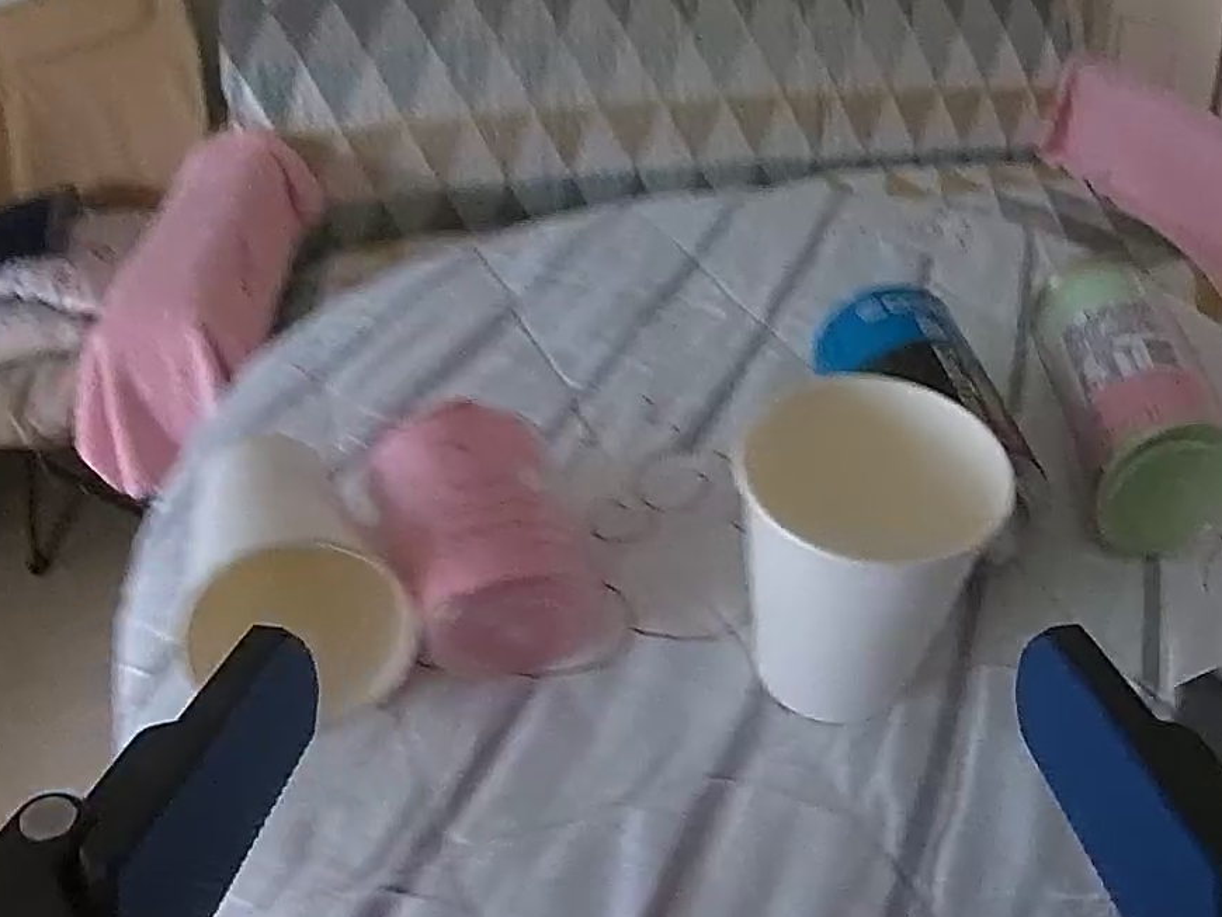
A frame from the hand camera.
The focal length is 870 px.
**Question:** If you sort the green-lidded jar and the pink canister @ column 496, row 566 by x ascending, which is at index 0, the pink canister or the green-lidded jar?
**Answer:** the pink canister

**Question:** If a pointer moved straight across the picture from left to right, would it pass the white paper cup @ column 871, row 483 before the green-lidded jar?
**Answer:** yes

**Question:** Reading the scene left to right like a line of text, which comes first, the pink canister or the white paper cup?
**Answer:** the pink canister

